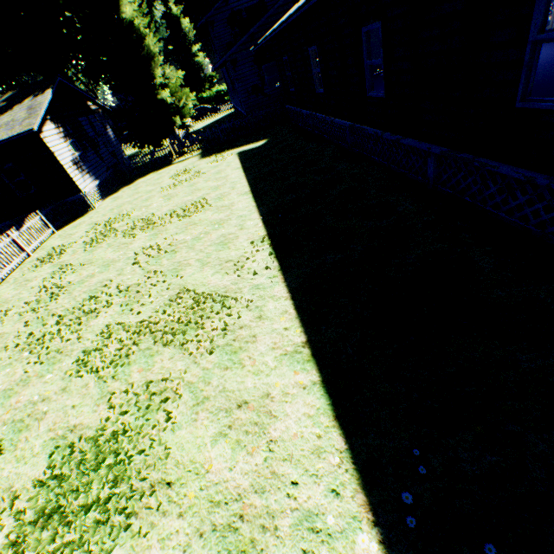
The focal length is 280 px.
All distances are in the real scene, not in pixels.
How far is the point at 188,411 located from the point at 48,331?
18.1ft

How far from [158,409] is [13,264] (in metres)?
12.4

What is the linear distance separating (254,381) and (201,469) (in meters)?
1.26

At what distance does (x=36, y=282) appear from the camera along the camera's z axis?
10.1m

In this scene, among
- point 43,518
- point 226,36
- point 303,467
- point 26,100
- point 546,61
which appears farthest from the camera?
point 226,36

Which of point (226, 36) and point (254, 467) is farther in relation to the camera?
point (226, 36)

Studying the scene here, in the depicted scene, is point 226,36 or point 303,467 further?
point 226,36

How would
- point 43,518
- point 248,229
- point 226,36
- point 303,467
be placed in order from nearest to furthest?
point 303,467 < point 43,518 < point 248,229 < point 226,36

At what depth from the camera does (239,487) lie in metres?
3.19

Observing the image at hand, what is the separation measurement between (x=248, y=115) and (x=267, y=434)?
21629 mm

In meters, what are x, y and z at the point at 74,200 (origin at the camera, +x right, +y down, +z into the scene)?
(-11.74, -4.45, 16.09)

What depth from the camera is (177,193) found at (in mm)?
13797

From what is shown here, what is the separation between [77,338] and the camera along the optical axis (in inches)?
252

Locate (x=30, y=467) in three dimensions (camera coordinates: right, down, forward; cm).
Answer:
(-375, 289, 422)

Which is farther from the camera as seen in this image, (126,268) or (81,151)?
(81,151)

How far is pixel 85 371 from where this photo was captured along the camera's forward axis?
5496 millimetres

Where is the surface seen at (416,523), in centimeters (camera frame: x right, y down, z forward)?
(129, 227, 255)

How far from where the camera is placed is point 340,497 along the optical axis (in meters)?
2.86

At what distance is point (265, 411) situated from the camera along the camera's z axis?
3791mm

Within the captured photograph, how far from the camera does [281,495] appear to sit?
3.01 meters

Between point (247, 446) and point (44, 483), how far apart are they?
303 cm

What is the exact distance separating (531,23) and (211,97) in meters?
58.3

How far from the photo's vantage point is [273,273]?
622 centimetres
